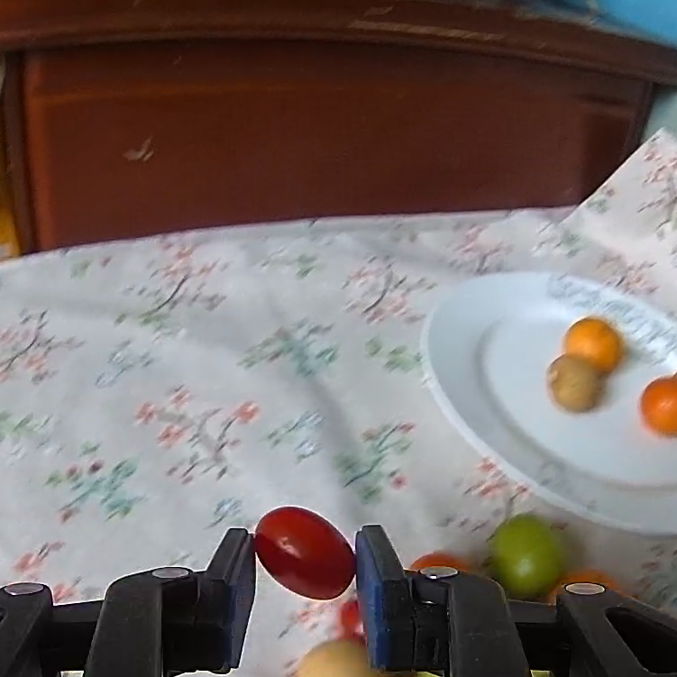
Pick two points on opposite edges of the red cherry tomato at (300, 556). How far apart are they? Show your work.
True size ≈ 1.7 cm
Endpoints: (276, 581), (332, 525)
Size in pixels = √((332 - 276)² + (581 - 525)²) = 79 px
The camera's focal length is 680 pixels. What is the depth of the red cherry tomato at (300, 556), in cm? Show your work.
Distance from the camera = focal length · true size / size in pixels = 680 · 1.7 / 79 = 14.6 cm
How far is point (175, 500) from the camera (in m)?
0.267
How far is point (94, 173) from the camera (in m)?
0.355
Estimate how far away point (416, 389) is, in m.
0.336
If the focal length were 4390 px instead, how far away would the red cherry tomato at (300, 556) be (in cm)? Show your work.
Distance from the camera = focal length · true size / size in pixels = 4390 · 1.7 / 79 = 94.5 cm
